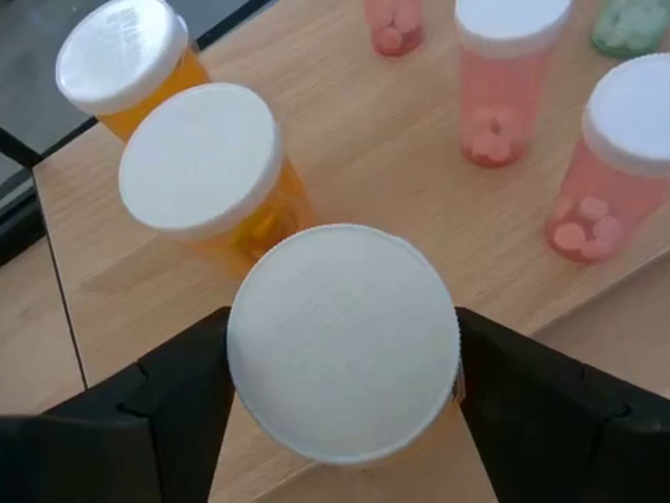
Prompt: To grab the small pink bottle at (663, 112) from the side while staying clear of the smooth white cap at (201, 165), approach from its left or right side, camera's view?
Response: right

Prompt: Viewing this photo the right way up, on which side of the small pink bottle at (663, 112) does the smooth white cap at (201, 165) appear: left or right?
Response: left

